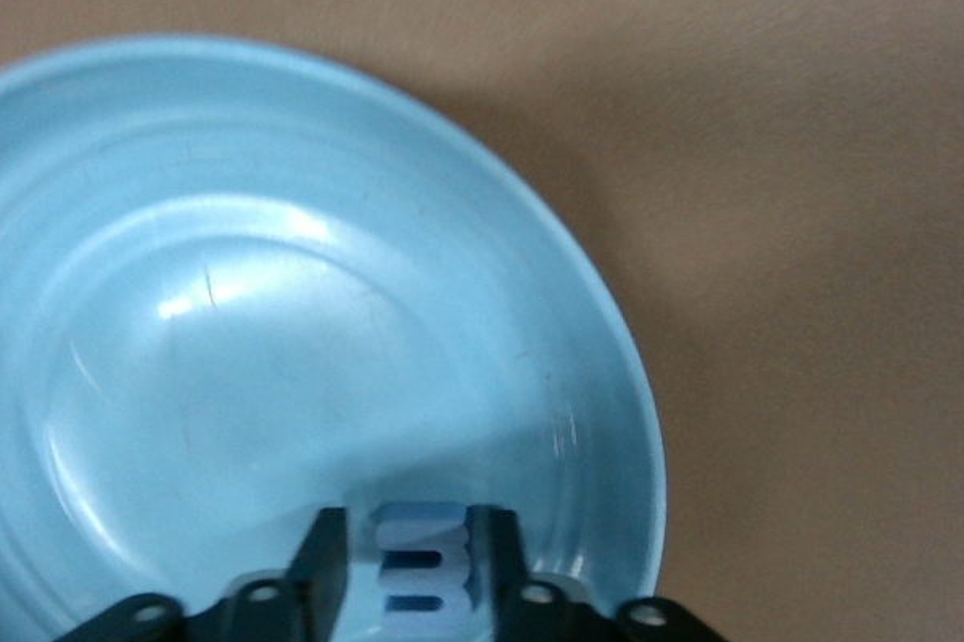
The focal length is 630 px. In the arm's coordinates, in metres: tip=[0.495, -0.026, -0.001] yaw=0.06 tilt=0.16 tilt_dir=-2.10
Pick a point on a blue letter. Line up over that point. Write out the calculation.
Blue letter: pixel (420, 570)
Where the gripper would land: (414, 567)
Error right in the image: about 0.002 m
Error up in the image: about 0.004 m
Image right, in the arm's axes = (cos(yaw), sin(yaw)) = (cos(0.06), sin(0.06)) = (0.998, 0.060)
Image up, in the arm's axes = (-sin(yaw), cos(yaw)) = (-0.060, 0.998)
Move = error right * image right + error up * image up = 0.002 * (0.998, 0.060) + 0.004 * (-0.060, 0.998) = (0.002, 0.004) m
Target = tip + move = (0.495, -0.026) + (0.002, 0.004) = (0.497, -0.022) m
Distance to move = sqrt(0.002^2 + 0.004^2) = 0.004 m
Lined up to begin with (within 0.02 m)? 0.004 < 0.02, so yes
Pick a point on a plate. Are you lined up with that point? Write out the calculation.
Plate: pixel (256, 343)
Where the gripper would land: (414, 567)
Error right in the image: about -0.036 m
Error up in the image: about 0.061 m
Image right, in the arm's axes = (cos(yaw), sin(yaw)) = (cos(0.06), sin(0.06)) = (0.998, 0.060)
Image up, in the arm's axes = (-sin(yaw), cos(yaw)) = (-0.060, 0.998)
Move = error right * image right + error up * image up = -0.036 * (0.998, 0.060) + 0.061 * (-0.060, 0.998) = (-0.040, 0.059) m
Target = tip + move = (0.495, -0.026) + (-0.040, 0.059) = (0.455, 0.033) m
Distance to move = sqrt((-0.040)^2 + 0.059^2) = 0.071 m
Lined up (within 0.02 m)? 0.071 >= 0.02, so no
